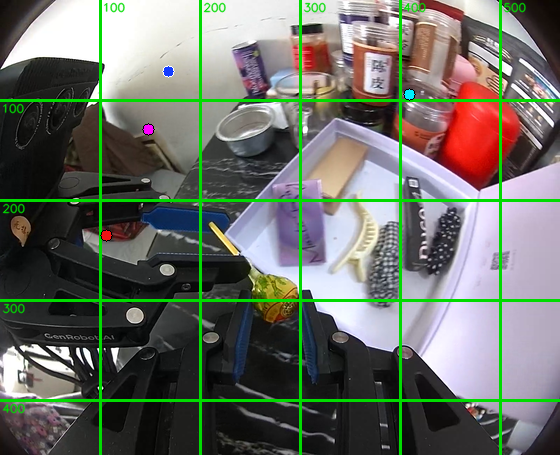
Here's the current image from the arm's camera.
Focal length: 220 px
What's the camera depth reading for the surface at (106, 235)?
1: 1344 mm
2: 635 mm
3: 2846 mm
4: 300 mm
2

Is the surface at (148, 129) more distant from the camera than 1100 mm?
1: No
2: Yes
1

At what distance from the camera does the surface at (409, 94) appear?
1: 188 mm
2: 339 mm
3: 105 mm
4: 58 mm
1

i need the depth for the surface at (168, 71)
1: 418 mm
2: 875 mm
1

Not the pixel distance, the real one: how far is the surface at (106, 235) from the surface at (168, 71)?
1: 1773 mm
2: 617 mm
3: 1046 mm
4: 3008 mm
2

